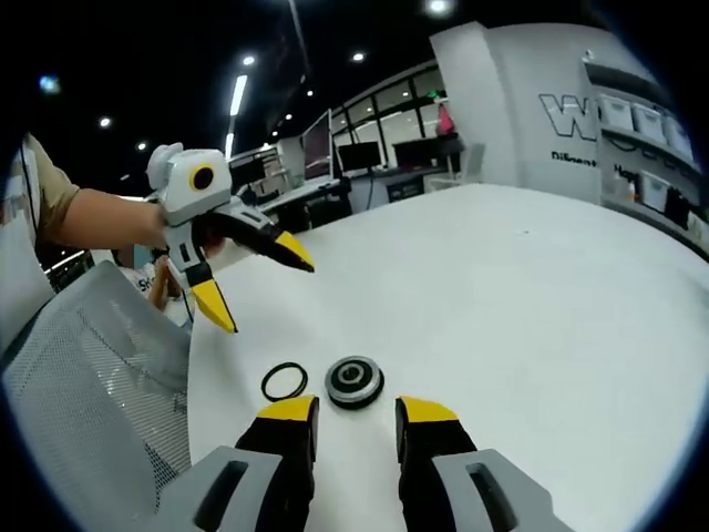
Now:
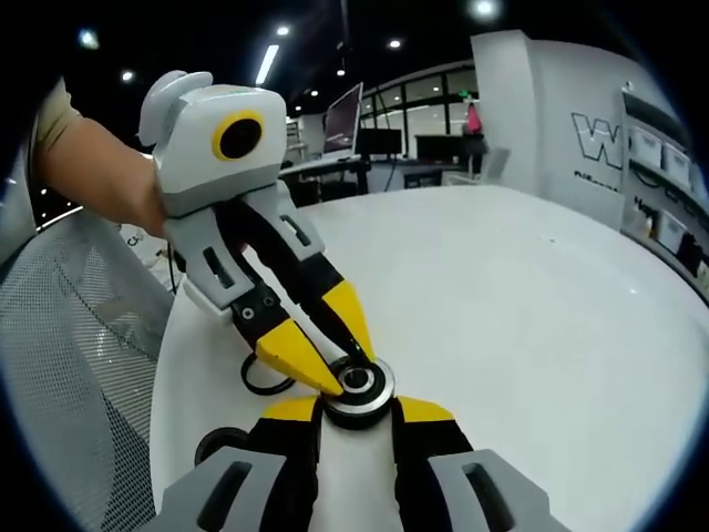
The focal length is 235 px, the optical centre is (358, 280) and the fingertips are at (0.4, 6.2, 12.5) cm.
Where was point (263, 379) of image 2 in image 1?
[280, 389]
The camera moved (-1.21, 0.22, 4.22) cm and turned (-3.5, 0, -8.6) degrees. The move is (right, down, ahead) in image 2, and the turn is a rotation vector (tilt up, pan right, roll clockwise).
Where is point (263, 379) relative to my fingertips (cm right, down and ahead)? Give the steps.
Match in image 1: (280, 389)
Lens distortion: large, but it has little effect on this depth
Corrected for the turn = (280, 389) rotated by (3.5, 0, 8.6) degrees = (268, 360)
Disparity in y = 360 - 379 = -19 px
Pixels from centre = 360 - 280 = 80 px
Depth = (focal length * move down - pixels from centre * move ahead) / disparity = (235 * 0.22 - 80 * 4.22) / (-19) = (51.7 - 337.6) / (-19) = -285.9 / (-19) = 15.0 cm
Right of the camera: about -6.9 cm
Down from the camera: about 7.2 cm
From the fingertips = (right, down, depth) - fingertips = (-6.9, 7.2, 15.0) - (0.4, 6.2, 12.5) = (-7.3, 1.0, 2.5) cm
Would the fingertips close on that exact spot? no
